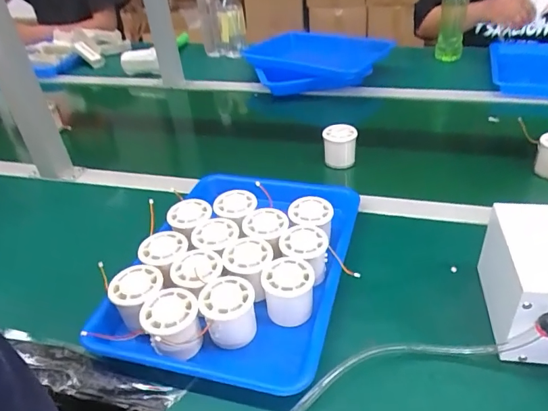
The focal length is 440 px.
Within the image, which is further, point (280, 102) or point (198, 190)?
point (280, 102)

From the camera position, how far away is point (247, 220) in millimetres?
557

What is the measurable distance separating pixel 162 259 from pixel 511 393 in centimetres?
38.5

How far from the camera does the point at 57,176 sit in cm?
78.4

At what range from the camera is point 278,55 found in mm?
1045

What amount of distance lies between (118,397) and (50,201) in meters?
0.456

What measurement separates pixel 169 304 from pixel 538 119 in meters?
0.787

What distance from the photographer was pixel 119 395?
44.1 cm

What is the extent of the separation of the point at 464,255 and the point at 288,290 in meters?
0.232

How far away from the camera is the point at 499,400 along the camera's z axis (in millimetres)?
411

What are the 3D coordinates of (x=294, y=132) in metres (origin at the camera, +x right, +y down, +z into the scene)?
(0.048, -0.165, 1.001)

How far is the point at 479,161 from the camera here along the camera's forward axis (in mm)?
731

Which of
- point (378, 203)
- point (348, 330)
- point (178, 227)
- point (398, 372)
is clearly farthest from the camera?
point (378, 203)

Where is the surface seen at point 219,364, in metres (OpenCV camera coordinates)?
(-0.054, 0.159, 0.446)

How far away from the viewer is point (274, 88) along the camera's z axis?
1.009 meters

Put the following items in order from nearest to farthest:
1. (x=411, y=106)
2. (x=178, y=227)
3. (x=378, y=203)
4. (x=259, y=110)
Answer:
(x=178, y=227)
(x=378, y=203)
(x=411, y=106)
(x=259, y=110)

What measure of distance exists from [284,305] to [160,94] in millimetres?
909

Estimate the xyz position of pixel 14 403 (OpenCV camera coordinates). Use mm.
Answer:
(-143, 109, 252)

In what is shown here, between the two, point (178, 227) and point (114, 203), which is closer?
point (178, 227)

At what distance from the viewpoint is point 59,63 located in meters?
1.334

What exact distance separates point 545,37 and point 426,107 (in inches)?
21.71

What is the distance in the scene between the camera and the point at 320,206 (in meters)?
0.568

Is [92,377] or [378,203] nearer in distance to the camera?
[92,377]
